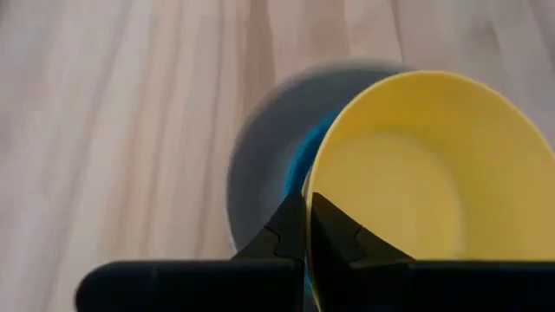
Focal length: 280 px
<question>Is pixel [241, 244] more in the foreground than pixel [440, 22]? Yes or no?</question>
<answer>Yes.</answer>
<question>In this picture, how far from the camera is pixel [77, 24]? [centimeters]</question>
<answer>29.2</answer>
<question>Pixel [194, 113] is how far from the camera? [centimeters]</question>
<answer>24.9</answer>
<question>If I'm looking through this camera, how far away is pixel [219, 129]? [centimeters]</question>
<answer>24.2</answer>
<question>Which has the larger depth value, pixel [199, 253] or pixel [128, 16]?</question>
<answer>pixel [128, 16]</answer>
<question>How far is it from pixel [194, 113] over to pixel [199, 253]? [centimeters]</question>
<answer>12.0</answer>
